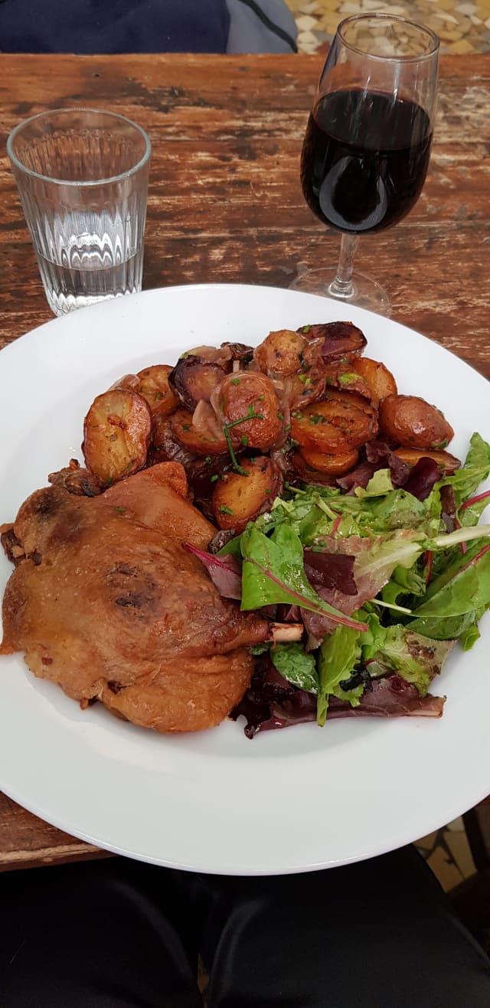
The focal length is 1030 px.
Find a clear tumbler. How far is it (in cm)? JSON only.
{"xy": [83, 202], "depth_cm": 55.2}
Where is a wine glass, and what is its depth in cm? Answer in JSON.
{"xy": [367, 141], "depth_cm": 52.6}
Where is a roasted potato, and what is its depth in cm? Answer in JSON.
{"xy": [116, 435], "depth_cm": 47.4}
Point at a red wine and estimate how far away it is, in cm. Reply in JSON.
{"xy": [364, 159], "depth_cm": 52.8}
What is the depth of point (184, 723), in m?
0.402
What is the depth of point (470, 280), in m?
0.628
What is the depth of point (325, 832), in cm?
38.0
